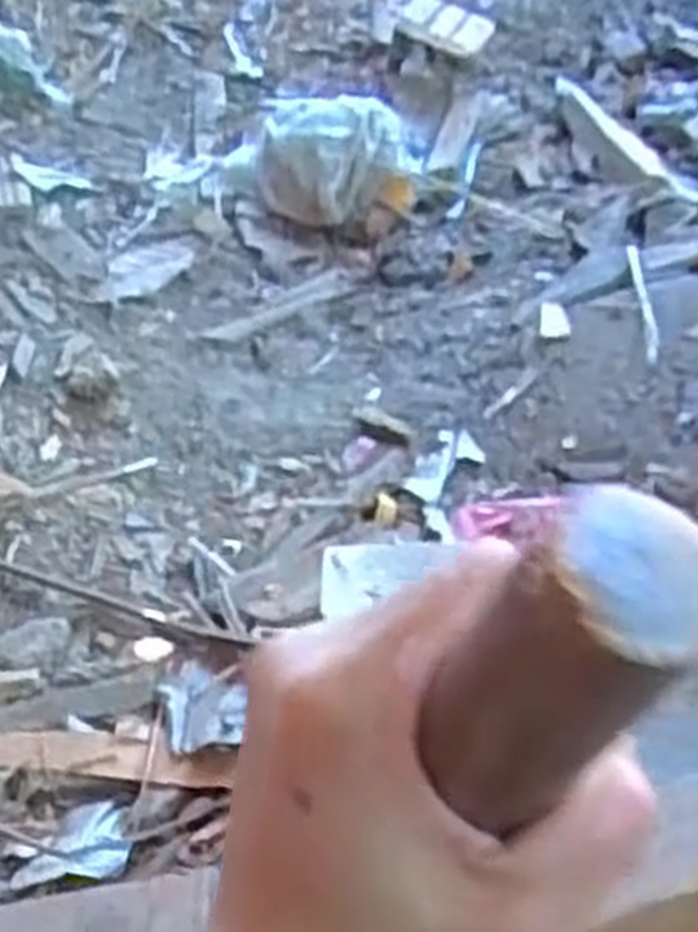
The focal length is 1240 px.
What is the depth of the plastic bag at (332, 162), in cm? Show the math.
Endpoints: (255, 162), (407, 162)
Real size ≈ 14.8 cm
Apparent size = 407 - 255 = 152 px
Distance = focal length · real size / apparent size = 1240 · 14.8 / 152 = 120.7 cm
